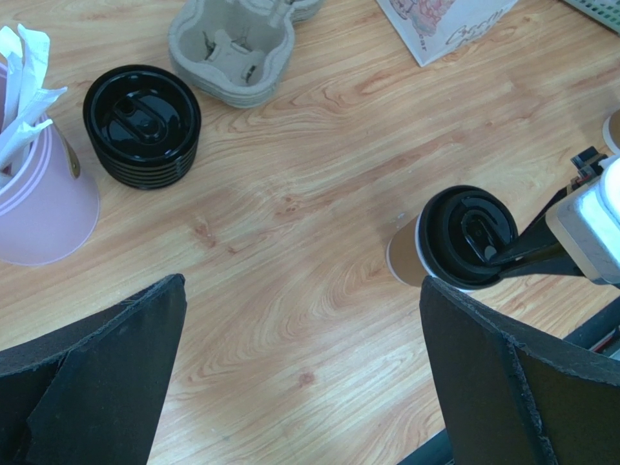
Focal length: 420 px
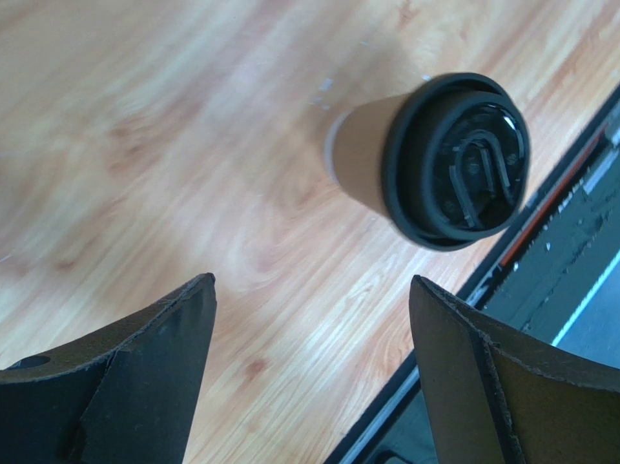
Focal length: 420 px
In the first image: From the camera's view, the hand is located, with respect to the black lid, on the right.
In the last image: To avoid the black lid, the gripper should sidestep left.
